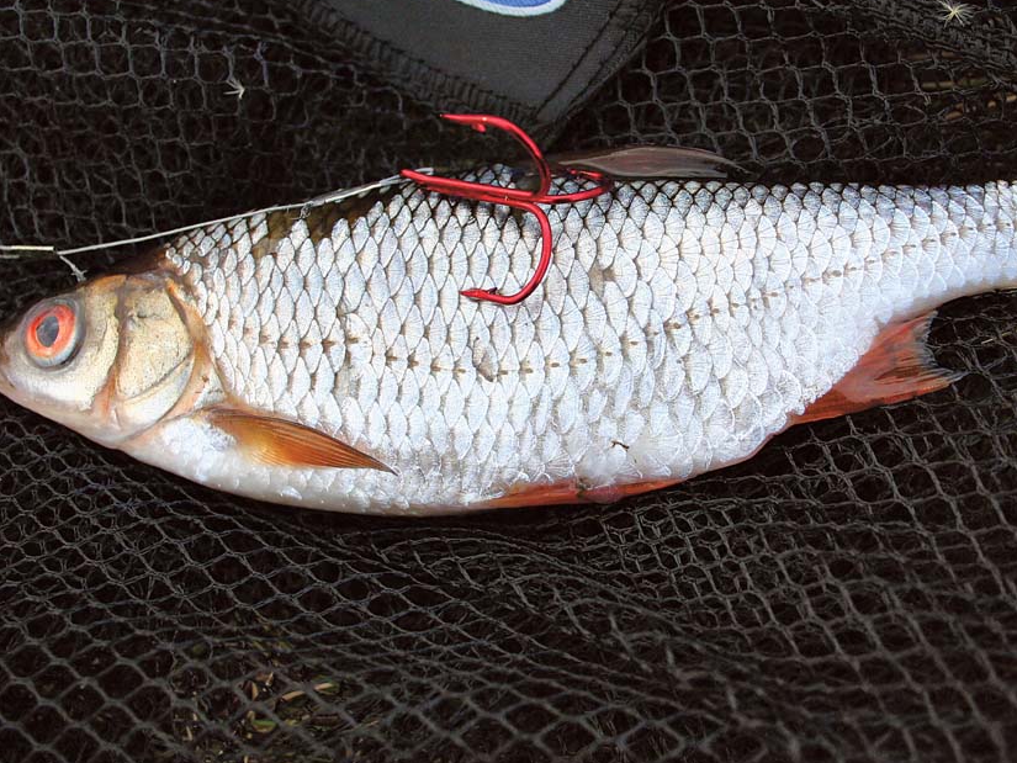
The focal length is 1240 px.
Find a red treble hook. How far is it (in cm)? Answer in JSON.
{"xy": [512, 197], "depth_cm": 15.4}
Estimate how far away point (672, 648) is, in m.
0.138
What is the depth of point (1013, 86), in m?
0.161
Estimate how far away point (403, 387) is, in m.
0.153
